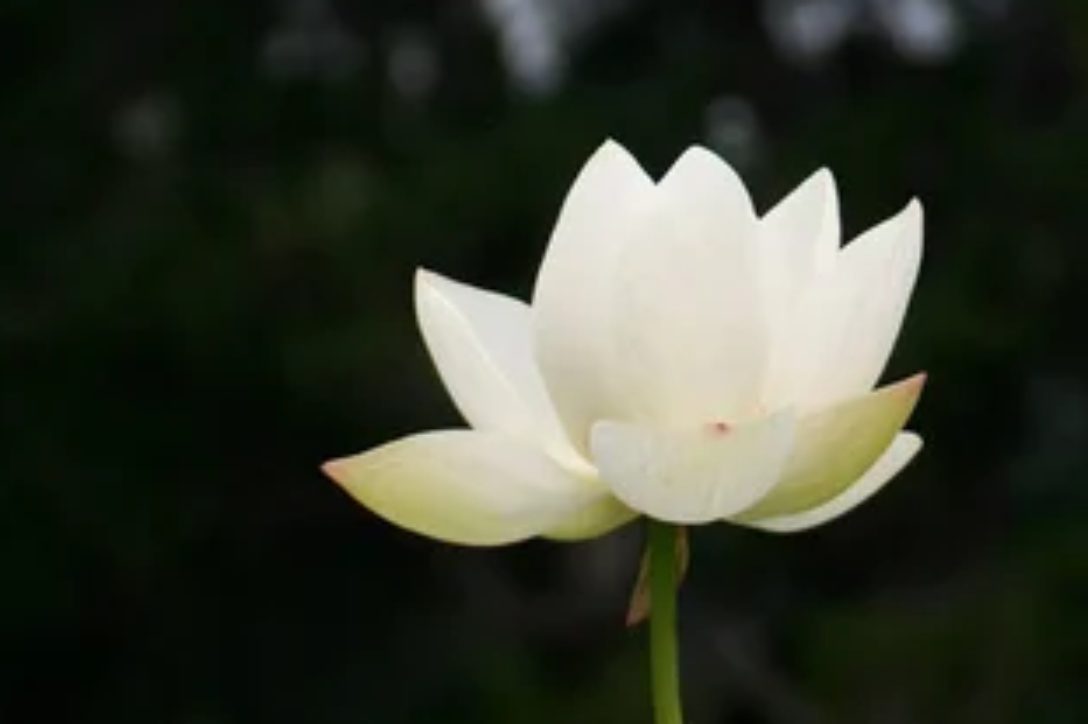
<question>Say the depth of the white petal @ column 585, row 285. Report lengths in meters. A rough figure will do.</question>
<answer>1.7 meters.</answer>
<question>ok so the white lotus flower or the white petal @ column 585, row 285, which is the big one</question>
<answer>The white lotus flower.</answer>
